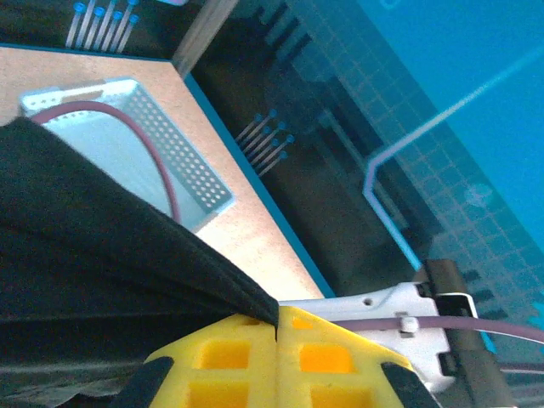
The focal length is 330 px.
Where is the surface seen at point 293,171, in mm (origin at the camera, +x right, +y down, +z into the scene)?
(51, -76, 782)

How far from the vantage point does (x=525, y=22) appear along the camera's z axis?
48.9cm

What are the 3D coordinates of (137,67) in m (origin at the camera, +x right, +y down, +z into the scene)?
(-0.303, -0.306, 0.739)

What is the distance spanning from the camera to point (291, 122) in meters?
0.752

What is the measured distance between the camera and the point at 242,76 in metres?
0.792

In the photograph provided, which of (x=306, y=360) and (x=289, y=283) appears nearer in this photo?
(x=306, y=360)

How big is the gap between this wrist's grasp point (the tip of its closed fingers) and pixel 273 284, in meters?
0.600

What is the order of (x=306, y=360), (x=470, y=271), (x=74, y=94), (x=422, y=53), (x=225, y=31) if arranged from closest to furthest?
1. (x=306, y=360)
2. (x=74, y=94)
3. (x=422, y=53)
4. (x=470, y=271)
5. (x=225, y=31)

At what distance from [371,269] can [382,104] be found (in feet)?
1.166

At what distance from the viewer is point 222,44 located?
0.800 metres

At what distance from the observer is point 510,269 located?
0.587 meters

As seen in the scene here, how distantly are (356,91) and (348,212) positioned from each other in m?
0.254

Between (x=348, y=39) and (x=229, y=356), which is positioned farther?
(x=348, y=39)

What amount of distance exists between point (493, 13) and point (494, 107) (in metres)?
0.142

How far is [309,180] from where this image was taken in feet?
2.512

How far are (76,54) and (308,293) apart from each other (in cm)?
68.6

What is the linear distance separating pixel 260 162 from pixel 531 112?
0.540 m

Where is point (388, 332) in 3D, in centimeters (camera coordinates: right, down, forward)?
(7.3, 8.2, 20.8)

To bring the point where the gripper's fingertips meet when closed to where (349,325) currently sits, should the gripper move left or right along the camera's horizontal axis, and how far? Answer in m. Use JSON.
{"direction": "right", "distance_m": 0.049}

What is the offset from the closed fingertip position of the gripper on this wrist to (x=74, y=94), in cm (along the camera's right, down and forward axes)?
(-30.4, -20.1, 41.0)

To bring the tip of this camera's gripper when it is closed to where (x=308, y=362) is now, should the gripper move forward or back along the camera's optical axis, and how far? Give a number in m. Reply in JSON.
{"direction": "back", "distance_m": 0.022}

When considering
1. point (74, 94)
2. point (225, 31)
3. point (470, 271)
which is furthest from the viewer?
point (225, 31)

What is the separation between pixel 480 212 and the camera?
0.589 m

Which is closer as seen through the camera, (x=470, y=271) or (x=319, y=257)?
(x=470, y=271)

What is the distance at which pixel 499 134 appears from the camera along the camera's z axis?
543 millimetres

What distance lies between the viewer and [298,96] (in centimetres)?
72.5
